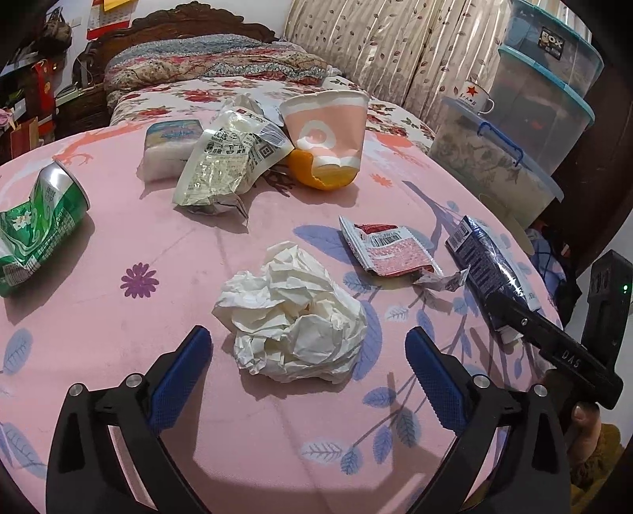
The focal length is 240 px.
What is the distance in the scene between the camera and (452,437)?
0.110 metres

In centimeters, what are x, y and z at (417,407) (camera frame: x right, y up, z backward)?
(6.7, -8.9, -12.1)

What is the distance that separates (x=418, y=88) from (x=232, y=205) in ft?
5.068

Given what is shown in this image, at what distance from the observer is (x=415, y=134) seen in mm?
965

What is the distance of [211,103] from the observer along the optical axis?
60.6 centimetres

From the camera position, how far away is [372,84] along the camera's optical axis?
1.300 m

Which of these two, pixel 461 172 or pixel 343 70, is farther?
pixel 343 70

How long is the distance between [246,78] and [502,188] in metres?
1.304

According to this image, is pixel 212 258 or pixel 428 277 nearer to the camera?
pixel 212 258

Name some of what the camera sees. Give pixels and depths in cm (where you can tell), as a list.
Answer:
- crumpled white tissue [293,312]: 9.7 cm
- crushed green can [36,233]
- tissue pack [170,146]: 16.6 cm
- clear food bag [226,162]
- pink table [119,245]: 13.0 cm
- carton [487,273]: 19.3 cm

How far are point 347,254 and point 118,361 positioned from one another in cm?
17.2

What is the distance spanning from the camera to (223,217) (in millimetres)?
174

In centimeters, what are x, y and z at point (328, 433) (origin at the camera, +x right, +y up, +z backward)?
(0.9, -8.5, -10.2)

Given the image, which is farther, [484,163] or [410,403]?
[484,163]

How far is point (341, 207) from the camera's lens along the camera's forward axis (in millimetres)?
230

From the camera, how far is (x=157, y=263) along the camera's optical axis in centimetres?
13.3

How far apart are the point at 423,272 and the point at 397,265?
2.2cm

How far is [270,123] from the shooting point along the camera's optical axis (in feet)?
0.677
